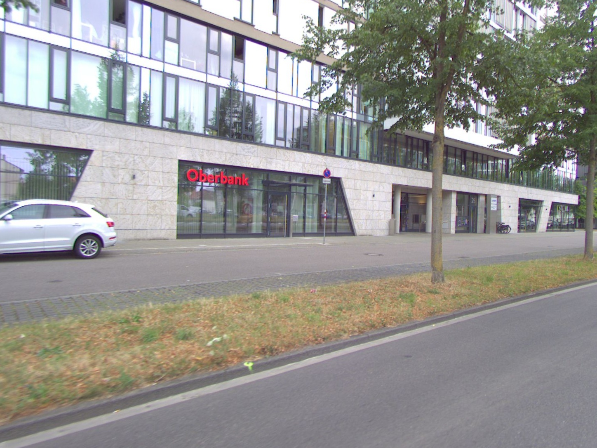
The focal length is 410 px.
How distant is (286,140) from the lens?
22.3m

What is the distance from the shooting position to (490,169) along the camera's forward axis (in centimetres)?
3642

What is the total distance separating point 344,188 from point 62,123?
1518 cm

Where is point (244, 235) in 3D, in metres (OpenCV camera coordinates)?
(-2.77, 0.58, 20.97)

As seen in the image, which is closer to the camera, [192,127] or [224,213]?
[192,127]

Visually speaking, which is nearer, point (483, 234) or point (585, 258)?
point (585, 258)

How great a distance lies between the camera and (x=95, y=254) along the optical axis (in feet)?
39.6

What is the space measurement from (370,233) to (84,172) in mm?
16902

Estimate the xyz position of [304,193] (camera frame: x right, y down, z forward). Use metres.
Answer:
(0.35, -1.68, 23.69)

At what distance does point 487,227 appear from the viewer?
37949 millimetres

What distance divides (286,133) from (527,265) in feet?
46.0

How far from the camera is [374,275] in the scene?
31.0 ft

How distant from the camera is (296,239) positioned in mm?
20223

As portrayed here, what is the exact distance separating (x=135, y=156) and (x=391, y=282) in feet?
42.7

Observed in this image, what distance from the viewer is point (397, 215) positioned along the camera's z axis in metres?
29.6

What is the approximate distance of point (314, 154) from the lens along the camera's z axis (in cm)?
2332

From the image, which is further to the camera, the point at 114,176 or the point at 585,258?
the point at 114,176

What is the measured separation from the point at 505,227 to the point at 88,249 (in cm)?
3499

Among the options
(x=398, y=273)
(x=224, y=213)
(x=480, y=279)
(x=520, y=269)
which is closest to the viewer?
(x=480, y=279)

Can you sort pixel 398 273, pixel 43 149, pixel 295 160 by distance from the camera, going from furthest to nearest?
pixel 295 160 → pixel 43 149 → pixel 398 273

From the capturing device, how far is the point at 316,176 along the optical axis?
23673 mm

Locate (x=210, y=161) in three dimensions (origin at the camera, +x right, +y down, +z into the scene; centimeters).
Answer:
(-418, -285, 1950)

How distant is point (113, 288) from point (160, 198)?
34.0 ft
